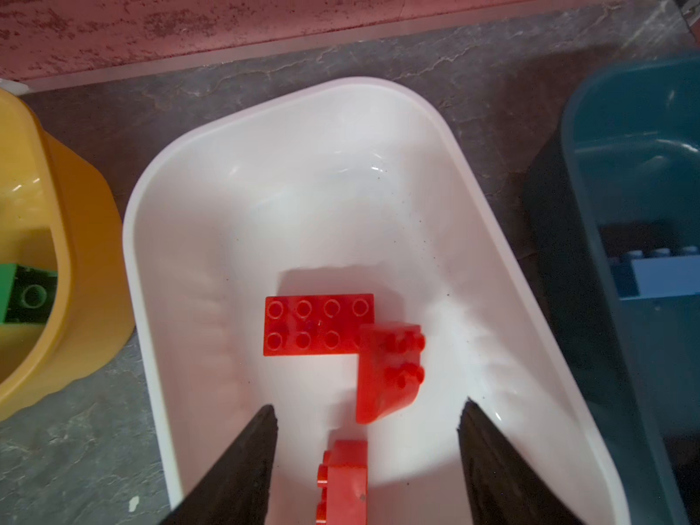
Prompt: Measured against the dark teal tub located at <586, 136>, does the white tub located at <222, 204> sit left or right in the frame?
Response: left

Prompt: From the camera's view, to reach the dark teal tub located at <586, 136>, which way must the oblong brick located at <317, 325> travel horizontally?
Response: right

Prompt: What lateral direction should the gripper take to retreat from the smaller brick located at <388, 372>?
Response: left

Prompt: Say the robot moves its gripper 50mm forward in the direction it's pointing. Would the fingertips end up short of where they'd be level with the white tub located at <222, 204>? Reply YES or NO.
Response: YES

